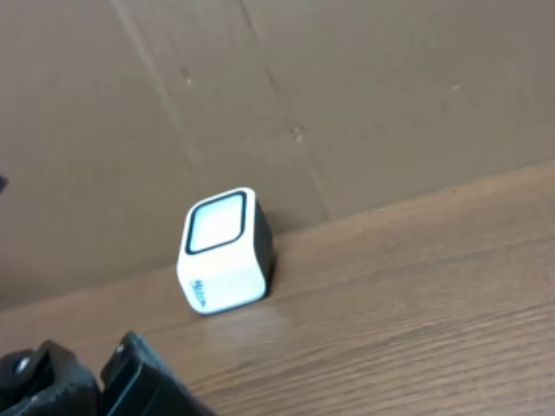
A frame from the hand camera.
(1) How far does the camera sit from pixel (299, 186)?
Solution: Pixel (299, 186) lies at roughly 0.65 metres from the camera.
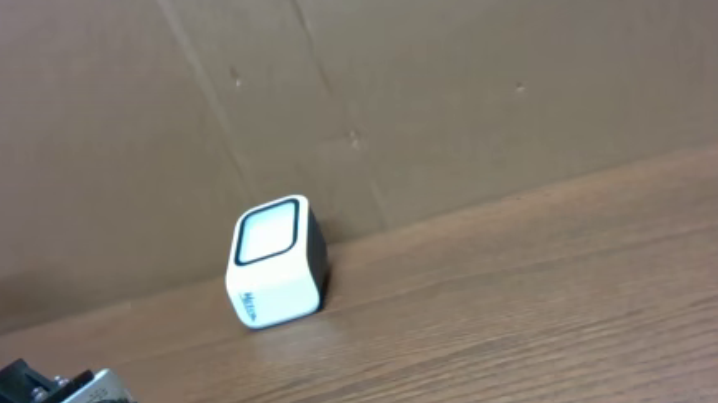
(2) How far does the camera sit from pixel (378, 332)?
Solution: Pixel (378, 332) lies at roughly 0.46 metres from the camera.
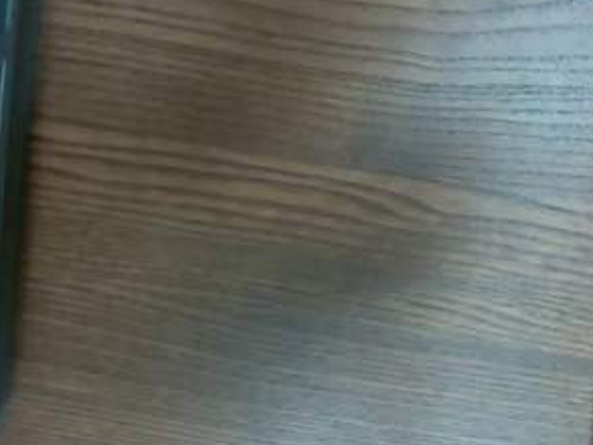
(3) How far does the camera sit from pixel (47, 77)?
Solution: Pixel (47, 77) lies at roughly 0.30 metres from the camera.
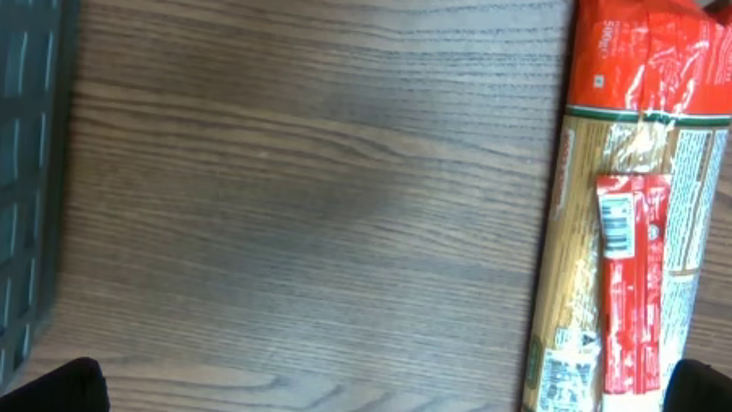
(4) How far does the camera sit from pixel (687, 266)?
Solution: Pixel (687, 266) lies at roughly 0.27 metres from the camera.
